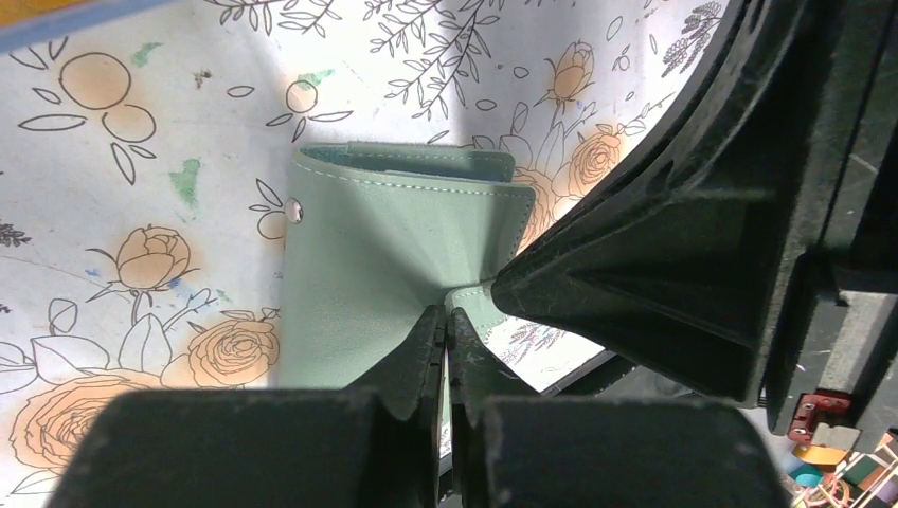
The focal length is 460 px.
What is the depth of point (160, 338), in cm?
12.9
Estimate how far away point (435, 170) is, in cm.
14.3
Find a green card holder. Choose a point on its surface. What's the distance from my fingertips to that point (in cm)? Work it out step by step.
Where the fingertips would meet: pixel (444, 316), depth ≈ 14.9 cm
Green card holder: pixel (403, 238), depth ≈ 13.3 cm
Forward = object depth − fingertip depth = 13.3 − 14.9 = -1.6 cm
Right of the fingertips ≈ -1.2 cm
Down from the fingertips ≈ -2.5 cm
Distance = √(forward² + right² + down²) = √((-1.6)² + (-1.2)² + (-2.5)²) = 3.2 cm
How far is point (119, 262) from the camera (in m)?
0.115
